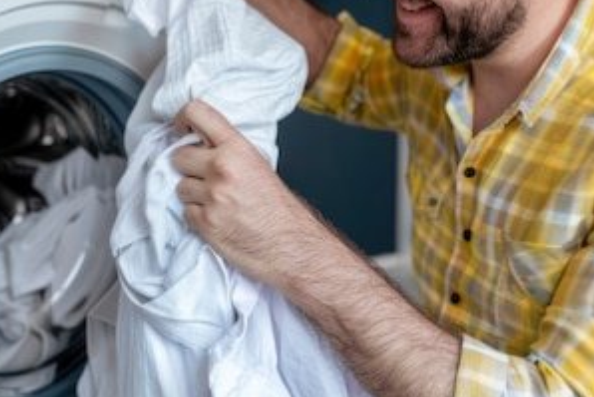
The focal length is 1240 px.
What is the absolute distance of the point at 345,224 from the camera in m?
3.01

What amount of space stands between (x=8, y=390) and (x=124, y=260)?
313 millimetres

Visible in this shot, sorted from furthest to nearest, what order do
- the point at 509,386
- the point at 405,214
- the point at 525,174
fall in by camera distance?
the point at 405,214 > the point at 525,174 > the point at 509,386

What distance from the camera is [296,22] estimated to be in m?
1.62

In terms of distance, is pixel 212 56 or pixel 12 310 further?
pixel 12 310

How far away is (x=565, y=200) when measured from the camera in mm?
1275

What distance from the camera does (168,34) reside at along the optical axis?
1.30 metres

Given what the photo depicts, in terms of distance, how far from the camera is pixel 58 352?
1.53 m

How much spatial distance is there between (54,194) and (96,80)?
0.23 meters

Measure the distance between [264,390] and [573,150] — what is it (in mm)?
408

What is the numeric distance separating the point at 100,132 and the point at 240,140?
0.38 meters

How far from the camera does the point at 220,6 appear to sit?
1289mm

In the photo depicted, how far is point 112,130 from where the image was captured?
1507mm

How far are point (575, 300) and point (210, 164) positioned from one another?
0.37 m

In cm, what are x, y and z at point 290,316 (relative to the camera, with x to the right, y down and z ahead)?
(-1, 12, 127)

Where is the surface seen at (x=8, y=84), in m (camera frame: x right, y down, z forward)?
(-0.34, -0.13, 1.47)

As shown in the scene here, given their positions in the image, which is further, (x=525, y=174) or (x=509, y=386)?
(x=525, y=174)

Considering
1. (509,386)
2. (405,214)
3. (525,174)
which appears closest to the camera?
(509,386)

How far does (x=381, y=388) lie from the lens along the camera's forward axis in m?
1.17

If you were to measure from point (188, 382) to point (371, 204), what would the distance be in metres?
1.82

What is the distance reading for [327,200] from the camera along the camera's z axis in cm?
295

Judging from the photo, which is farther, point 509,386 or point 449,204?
point 449,204

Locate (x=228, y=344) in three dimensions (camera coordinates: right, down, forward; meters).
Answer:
(-0.07, 0.14, 1.23)
